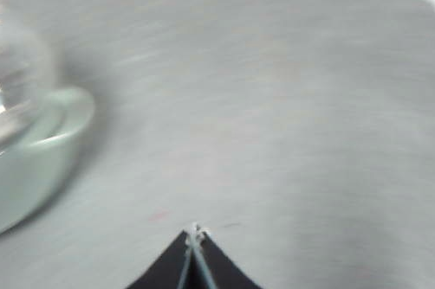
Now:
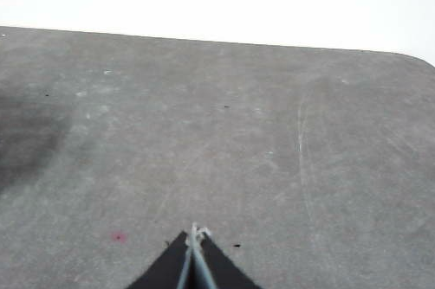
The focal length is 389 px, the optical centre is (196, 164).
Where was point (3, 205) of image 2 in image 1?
[88, 183]
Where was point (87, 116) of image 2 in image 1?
[135, 88]
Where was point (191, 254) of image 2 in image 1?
on the gripper
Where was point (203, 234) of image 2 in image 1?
on the gripper
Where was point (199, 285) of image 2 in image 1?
on the gripper
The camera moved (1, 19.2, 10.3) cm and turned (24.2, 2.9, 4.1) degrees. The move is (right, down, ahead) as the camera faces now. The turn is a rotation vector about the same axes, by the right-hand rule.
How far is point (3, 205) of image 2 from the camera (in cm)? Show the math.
Match in image 1: (88, 183)
Lens distortion: small
Corrected for the turn = (88, 183) rotated by (-24.2, -2.9, -4.1) degrees = (59, 374)
Shift in y = 374 − 205 = 169 px
Pixels from centre = 374 − 164 = 210 px
Depth = (focal length × move down − pixels from centre × move ahead) / shift = (389 × 19.2 − 210 × 10.3) / 169 = (7468.8 − 2163) / 169 = 5305.8 / 169 = 31.4 cm
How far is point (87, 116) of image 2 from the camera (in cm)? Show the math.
Match in image 1: (135, 88)
Lens distortion: small
Corrected for the turn = (135, 88) rotated by (-24.2, -2.9, -4.1) degrees = (114, 260)
Shift in y = 260 − 116 = 144 px
Pixels from centre = 260 − 164 = 96 px
Depth = (focal length × move down − pixels from centre × move ahead) / shift = (389 × 19.2 − 96 × 10.3) / 144 = (7468.8 − 988.8) / 144 = 6480 / 144 = 45.0 cm
